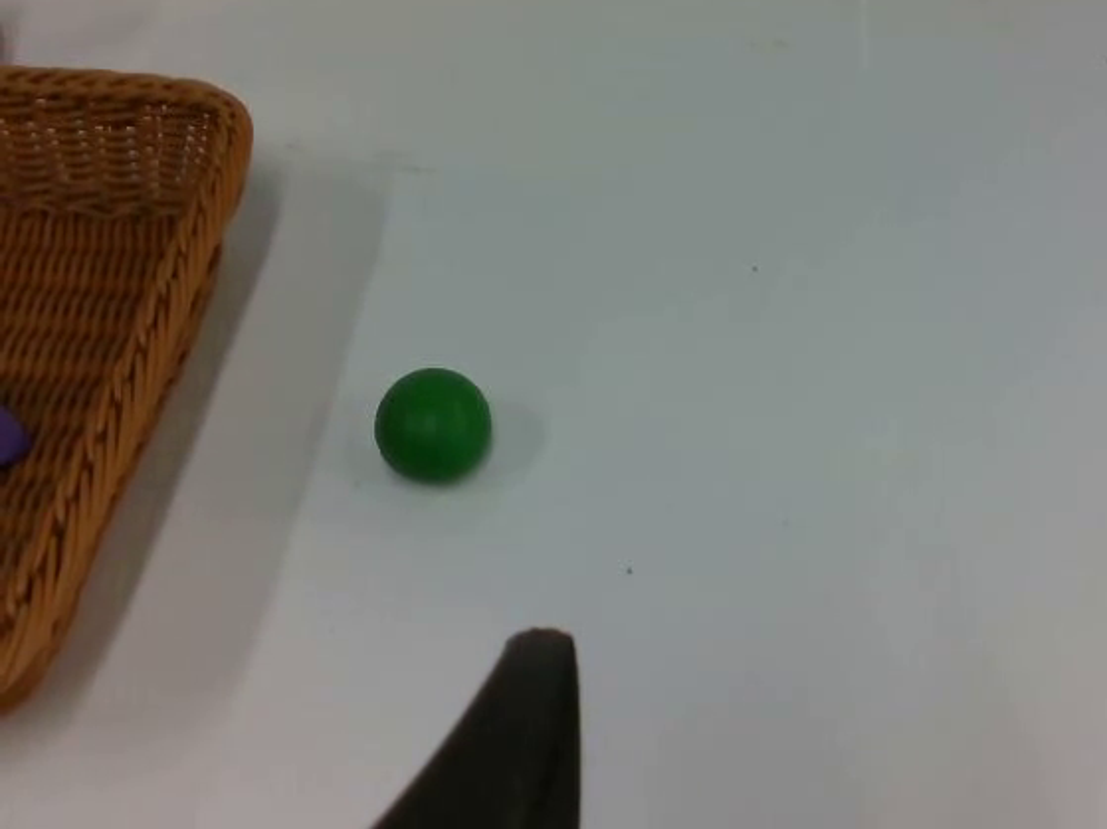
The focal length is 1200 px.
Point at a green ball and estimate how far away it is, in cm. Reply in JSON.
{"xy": [430, 426], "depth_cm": 45.2}
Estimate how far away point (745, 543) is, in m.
0.459
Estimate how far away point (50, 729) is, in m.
0.408
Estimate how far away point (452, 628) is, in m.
0.434
